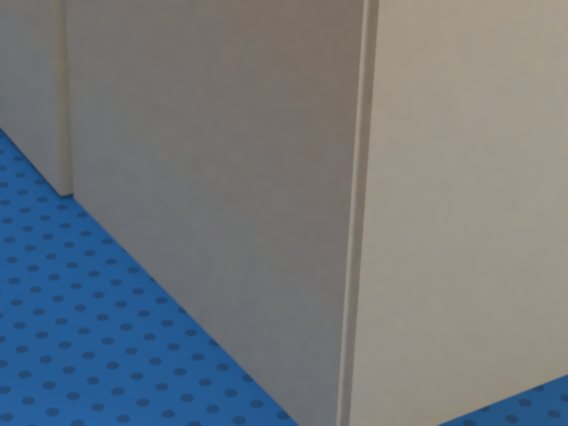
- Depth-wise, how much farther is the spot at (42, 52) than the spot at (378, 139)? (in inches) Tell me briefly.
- 10.8 inches farther.
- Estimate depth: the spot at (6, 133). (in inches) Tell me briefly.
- 41.3 inches or so.
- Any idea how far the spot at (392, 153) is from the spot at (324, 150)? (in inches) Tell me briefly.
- 1.3 inches or so.
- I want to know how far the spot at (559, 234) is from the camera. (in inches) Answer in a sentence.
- I'd estimate 30.1 inches.
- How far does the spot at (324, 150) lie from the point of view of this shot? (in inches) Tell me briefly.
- About 27.0 inches.
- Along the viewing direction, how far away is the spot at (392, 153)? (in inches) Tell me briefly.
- 26.5 inches from the camera.
